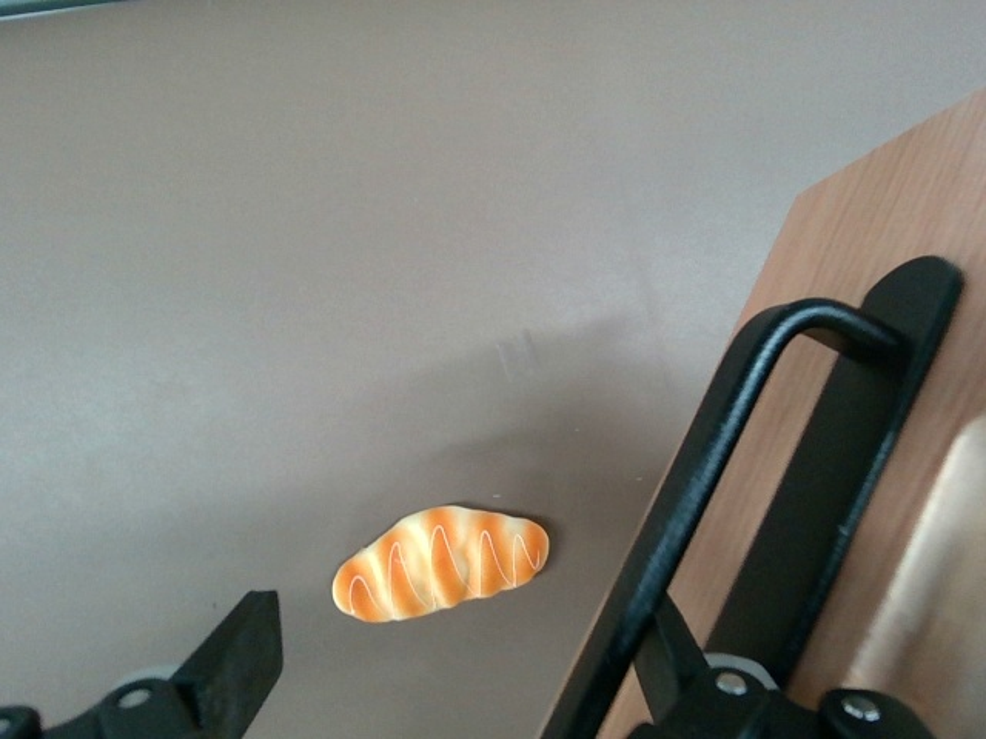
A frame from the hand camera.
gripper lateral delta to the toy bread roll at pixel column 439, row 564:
2.2 cm to the left
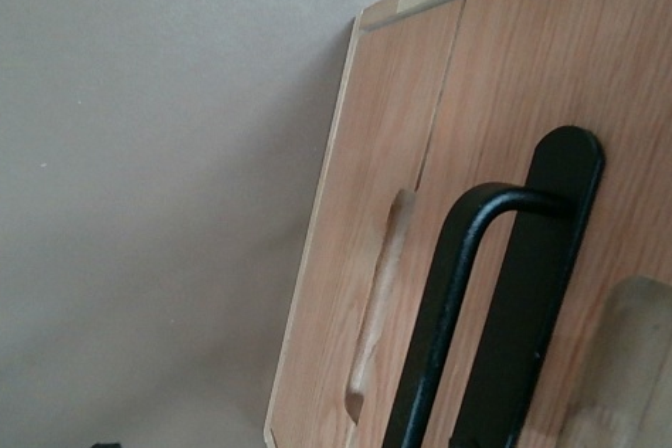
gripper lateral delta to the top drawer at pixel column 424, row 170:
5.9 cm to the right
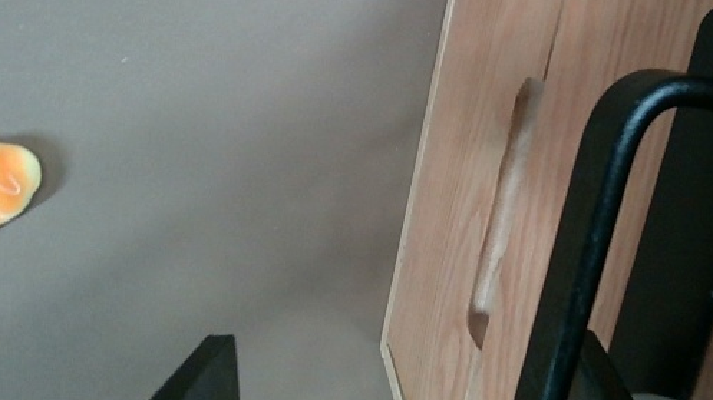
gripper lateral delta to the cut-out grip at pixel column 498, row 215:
3.9 cm to the right
